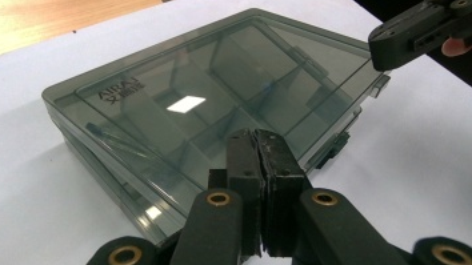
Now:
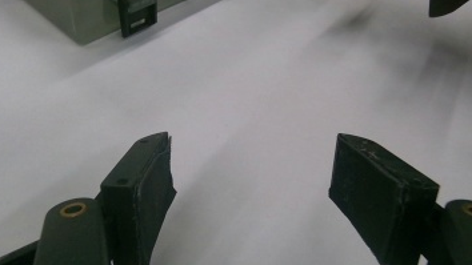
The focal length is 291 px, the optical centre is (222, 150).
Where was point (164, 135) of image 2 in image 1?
on the gripper
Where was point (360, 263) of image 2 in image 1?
out of view
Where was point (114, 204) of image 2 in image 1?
on the gripper
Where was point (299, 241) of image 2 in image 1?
out of view
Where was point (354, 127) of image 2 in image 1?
out of view
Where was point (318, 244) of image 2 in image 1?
out of view
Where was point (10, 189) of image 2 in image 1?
out of view
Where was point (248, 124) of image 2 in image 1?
out of view
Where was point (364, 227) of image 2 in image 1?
on the gripper
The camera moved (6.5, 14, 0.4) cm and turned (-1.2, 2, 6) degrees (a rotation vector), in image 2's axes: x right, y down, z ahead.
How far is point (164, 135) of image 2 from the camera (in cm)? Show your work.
In image 1: it moves with the camera, so can't triangulate
Depth ~ 10.2 cm
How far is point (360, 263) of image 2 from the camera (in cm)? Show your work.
In image 1: out of view, so can't triangulate
Depth ~ 14.7 cm
